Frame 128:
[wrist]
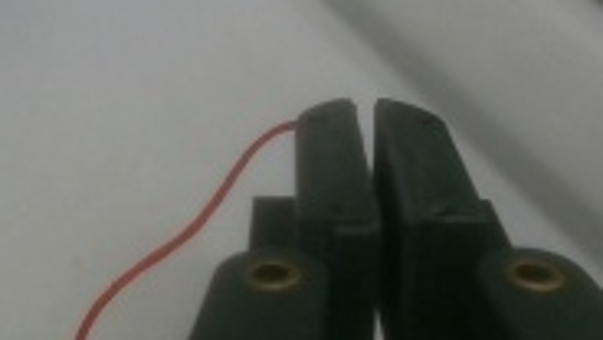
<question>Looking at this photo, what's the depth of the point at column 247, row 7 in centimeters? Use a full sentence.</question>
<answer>The point at column 247, row 7 lies at roughly 21.9 cm from the camera.</answer>
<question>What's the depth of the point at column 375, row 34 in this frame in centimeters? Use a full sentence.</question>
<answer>Along the camera's viewing axis, the point at column 375, row 34 is 21.2 cm out.</answer>
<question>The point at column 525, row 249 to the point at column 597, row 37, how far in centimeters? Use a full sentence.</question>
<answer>Between the point at column 525, row 249 and the point at column 597, row 37, the distance is 15.9 cm.</answer>
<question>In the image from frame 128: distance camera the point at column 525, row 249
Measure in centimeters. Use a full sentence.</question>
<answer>The distance from the camera to the point at column 525, row 249 is 7.4 cm.</answer>
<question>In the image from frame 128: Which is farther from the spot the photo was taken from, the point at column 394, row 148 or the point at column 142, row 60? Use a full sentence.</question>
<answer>Of the point at column 394, row 148 and the point at column 142, row 60, the camera is farther from the point at column 142, row 60.</answer>
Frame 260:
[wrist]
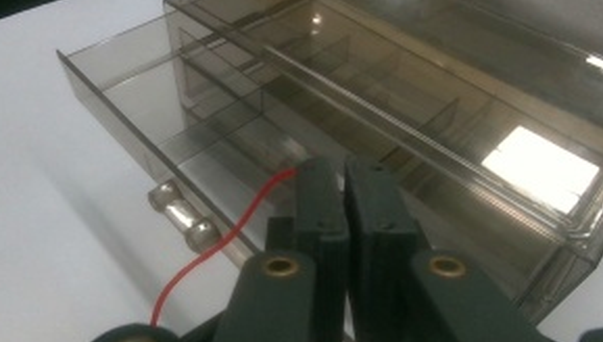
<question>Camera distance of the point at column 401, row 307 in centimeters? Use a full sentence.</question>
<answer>From the viewpoint of this photo, the point at column 401, row 307 is 7.6 cm away.</answer>
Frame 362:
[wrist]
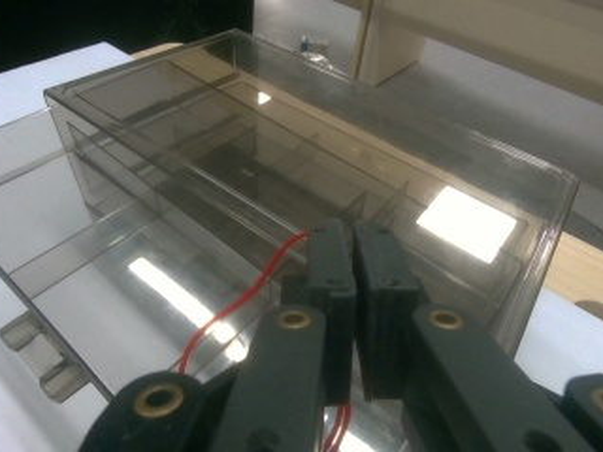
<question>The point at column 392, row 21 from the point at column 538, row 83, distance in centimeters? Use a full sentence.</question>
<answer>The straight-line distance between the point at column 392, row 21 and the point at column 538, row 83 is 103.1 cm.</answer>
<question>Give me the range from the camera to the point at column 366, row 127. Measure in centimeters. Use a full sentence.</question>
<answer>The distance between the camera and the point at column 366, row 127 comes out to 23.2 cm.</answer>
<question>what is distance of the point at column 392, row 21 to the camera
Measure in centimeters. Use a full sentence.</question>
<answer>The distance from the camera to the point at column 392, row 21 is 144.7 cm.</answer>
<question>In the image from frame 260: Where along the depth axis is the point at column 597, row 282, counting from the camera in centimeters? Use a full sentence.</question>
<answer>Measured from the camera, the point at column 597, row 282 is 26.4 cm away.</answer>
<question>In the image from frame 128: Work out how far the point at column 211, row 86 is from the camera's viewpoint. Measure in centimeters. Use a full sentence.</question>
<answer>In camera coordinates, the point at column 211, row 86 has a depth of 20.2 cm.</answer>
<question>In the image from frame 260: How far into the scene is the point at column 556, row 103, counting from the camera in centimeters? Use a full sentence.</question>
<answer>The point at column 556, row 103 has a depth from the camera of 22.4 cm.</answer>
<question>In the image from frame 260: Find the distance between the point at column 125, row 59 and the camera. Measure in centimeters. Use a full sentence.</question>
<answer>The distance between the lens and the point at column 125, row 59 is 24.3 cm.</answer>
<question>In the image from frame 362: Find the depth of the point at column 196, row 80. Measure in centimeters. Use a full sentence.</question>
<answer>The z-distance from the camera to the point at column 196, row 80 is 24.9 cm.</answer>
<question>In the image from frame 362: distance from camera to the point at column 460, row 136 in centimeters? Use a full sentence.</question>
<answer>The point at column 460, row 136 lies at roughly 21.5 cm from the camera.</answer>
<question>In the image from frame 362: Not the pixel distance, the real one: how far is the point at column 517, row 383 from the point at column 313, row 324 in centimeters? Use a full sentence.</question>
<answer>distance from the point at column 517, row 383 to the point at column 313, row 324 is roughly 3.1 cm</answer>
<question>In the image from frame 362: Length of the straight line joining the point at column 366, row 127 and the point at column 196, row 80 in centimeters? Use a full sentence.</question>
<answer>Going straight from the point at column 366, row 127 to the point at column 196, row 80 covers 10.7 cm.</answer>
